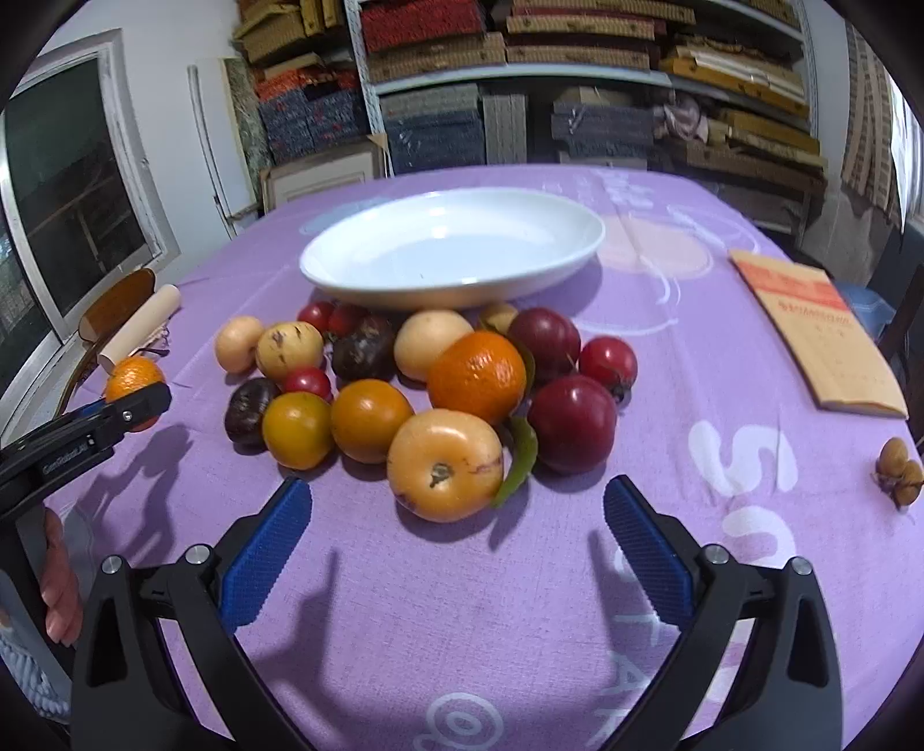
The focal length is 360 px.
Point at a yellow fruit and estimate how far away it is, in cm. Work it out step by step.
Position in the image: (428, 332)
Edges: (398, 369), (453, 311)
Size in the image = √((453 - 398)² + (369 - 311)²) = 80 px
True size ≈ 4.4 cm
Depth = focal length × true size / size in the image = 360 × 4.4 / 80 = 19.8 cm
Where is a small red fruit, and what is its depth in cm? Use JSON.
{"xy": [312, 379], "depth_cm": 18.7}
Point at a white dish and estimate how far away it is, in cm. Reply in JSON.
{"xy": [466, 246], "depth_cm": 31.2}
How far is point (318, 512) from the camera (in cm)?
15.1
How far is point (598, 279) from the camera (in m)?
0.262
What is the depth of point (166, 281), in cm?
102.4
